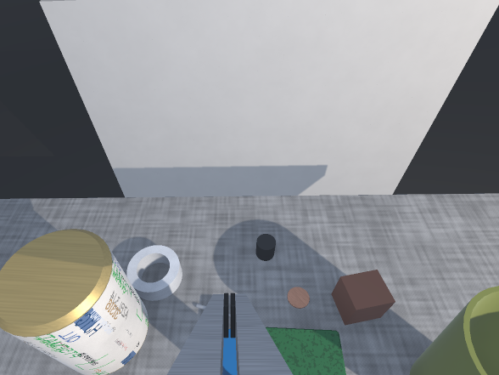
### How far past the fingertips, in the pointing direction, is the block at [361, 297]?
4.5 inches

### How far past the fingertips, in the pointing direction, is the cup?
1.4 inches

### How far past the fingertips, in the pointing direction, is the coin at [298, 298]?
5.9 inches

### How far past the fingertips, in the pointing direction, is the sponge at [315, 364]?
3.1 inches

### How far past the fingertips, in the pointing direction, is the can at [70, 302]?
1.7 inches

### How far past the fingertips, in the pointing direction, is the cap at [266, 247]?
6.6 inches

